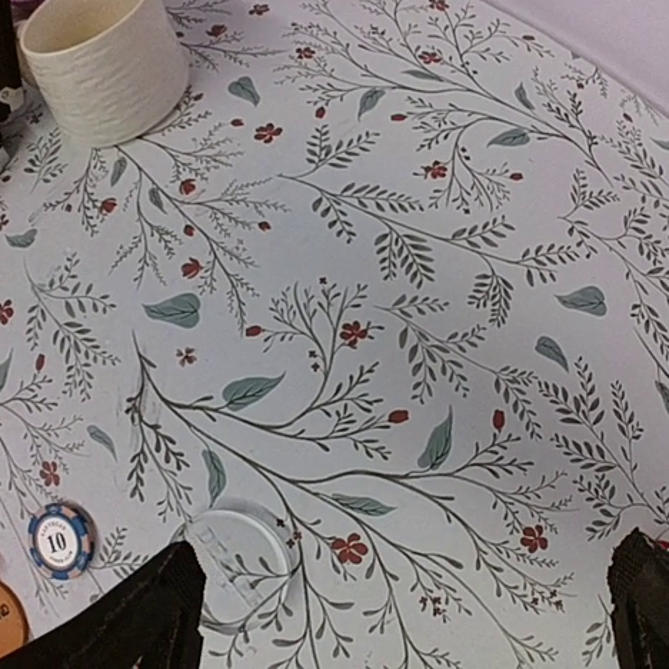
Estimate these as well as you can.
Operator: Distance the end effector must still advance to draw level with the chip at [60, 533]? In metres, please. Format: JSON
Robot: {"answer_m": 0.064}
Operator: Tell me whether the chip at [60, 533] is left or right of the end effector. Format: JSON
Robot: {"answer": "left"}
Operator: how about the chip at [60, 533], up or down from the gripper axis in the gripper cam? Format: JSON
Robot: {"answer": "down"}
